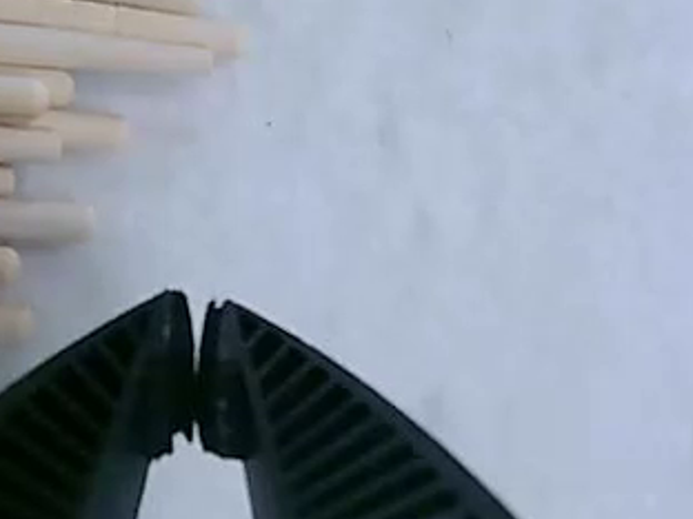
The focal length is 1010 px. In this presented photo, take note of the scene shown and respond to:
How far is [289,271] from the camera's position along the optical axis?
0.159 metres

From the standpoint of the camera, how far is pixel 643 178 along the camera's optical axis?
0.185m

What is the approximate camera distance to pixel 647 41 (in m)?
0.188

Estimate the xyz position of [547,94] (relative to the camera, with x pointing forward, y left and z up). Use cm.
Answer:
(17.9, -3.5, 2.9)

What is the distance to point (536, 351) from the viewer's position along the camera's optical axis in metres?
0.175

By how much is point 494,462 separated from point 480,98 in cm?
6.0

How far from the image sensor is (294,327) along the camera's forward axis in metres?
0.158

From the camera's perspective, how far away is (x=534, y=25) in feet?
0.587

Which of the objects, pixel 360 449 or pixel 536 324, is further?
pixel 536 324

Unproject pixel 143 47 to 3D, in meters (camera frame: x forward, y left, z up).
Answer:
(0.145, 0.030, 0.031)

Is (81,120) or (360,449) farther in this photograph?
(81,120)

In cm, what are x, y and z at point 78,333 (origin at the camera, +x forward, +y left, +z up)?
(14.5, 3.9, -1.1)

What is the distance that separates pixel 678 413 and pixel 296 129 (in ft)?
0.275

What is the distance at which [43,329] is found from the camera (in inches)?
5.64

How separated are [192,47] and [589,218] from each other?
0.249 feet

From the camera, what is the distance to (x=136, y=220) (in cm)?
14.9

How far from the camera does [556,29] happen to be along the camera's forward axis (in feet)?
0.592

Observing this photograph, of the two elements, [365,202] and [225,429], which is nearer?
[225,429]

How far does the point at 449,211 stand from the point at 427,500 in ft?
0.263

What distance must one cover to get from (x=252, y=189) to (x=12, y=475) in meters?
0.071

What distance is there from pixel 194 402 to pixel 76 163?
43 millimetres
